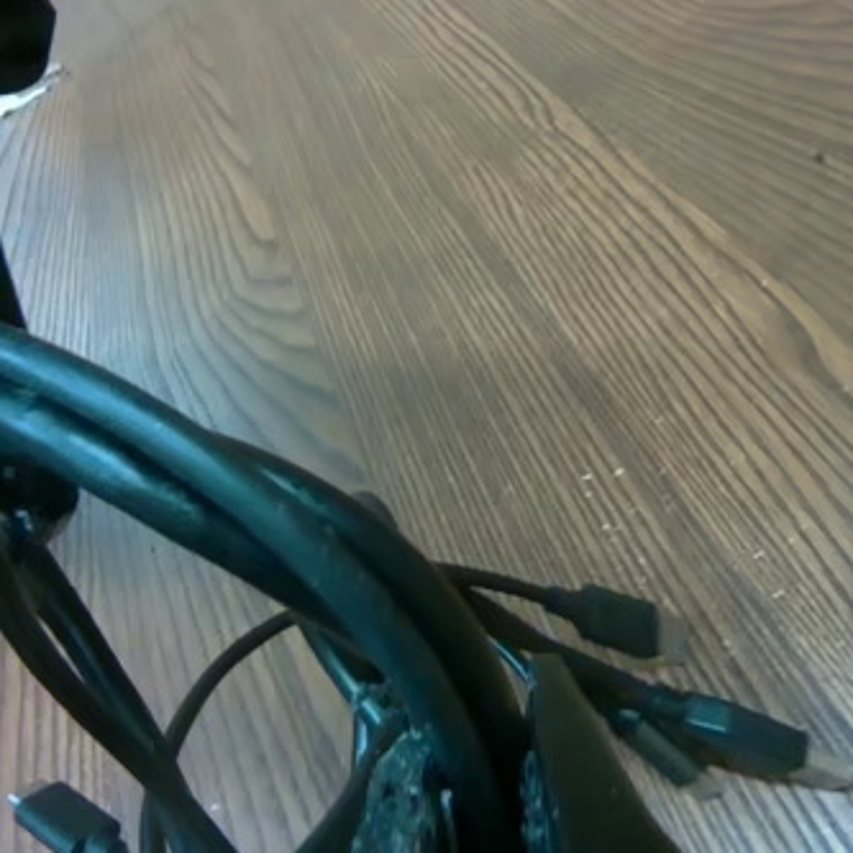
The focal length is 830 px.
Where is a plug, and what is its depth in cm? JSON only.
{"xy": [618, 621], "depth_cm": 23.5}
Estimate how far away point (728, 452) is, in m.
0.261
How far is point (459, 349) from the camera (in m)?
0.336
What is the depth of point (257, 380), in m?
0.375
